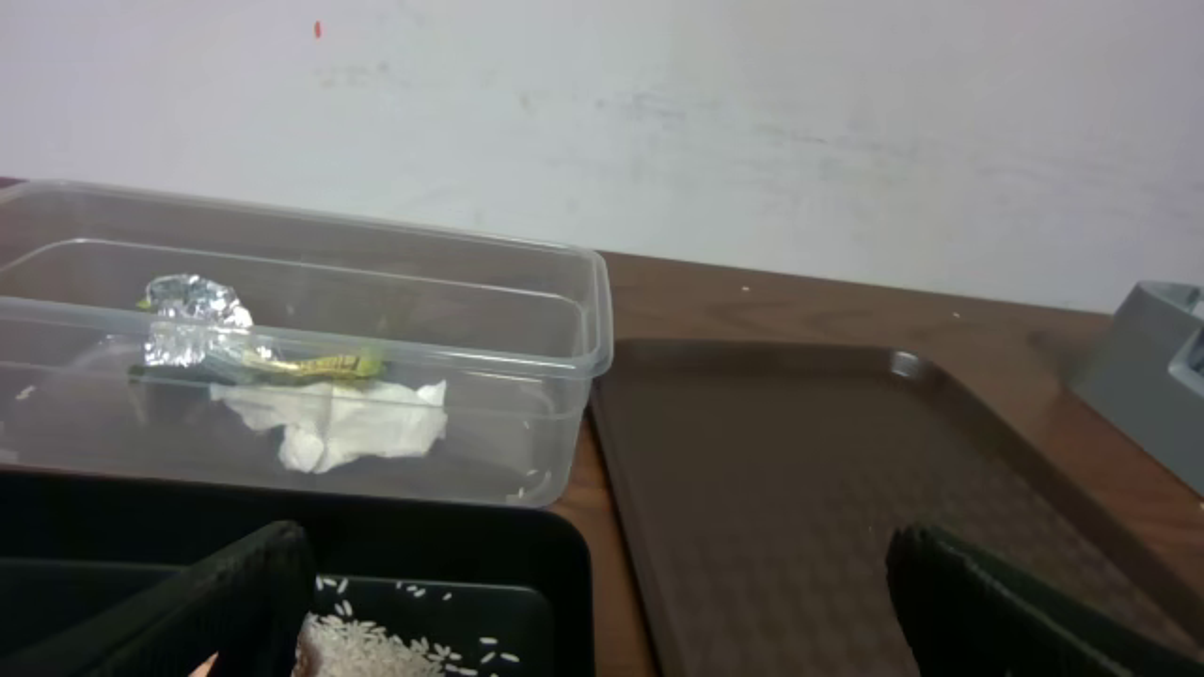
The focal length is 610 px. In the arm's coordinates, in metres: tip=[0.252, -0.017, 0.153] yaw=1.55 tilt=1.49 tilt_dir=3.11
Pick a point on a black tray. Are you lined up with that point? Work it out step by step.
Black tray: pixel (98, 535)
Going straight down, the gripper lands: below the image
Offset right in the image ≈ -0.184 m
Offset up in the image ≈ 0.108 m
Image right, in the arm's axes = (cos(yaw), sin(yaw)) = (cos(1.55), sin(1.55)) = (0.021, 1.000)
Image up, in the arm's axes = (-sin(yaw), cos(yaw)) = (-1.000, 0.021)
Move = offset right × image right + offset up × image up = -0.184 × (0.021, 1.000) + 0.108 × (-1.000, 0.021) = (-0.112, -0.182) m
Goal = tip + move = (0.252, -0.017) + (-0.112, -0.182) = (0.140, -0.199) m
Distance to move = √((-0.112)² + (-0.182)²) = 0.214 m
Lined up (within 0.02 m)? 0.214 ≥ 0.02, so no
